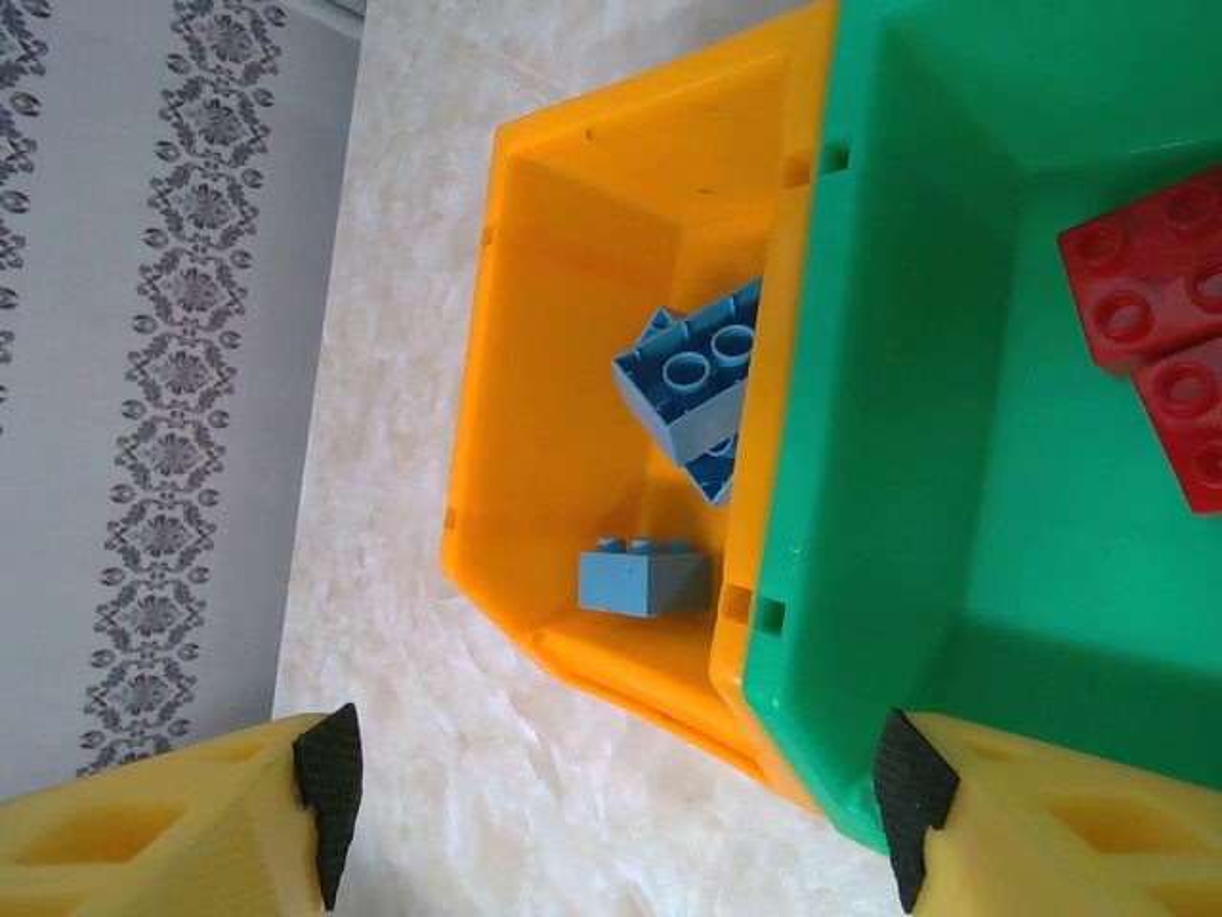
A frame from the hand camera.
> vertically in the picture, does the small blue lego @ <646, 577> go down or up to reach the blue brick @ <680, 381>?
Up
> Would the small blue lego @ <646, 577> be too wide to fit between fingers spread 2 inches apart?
No
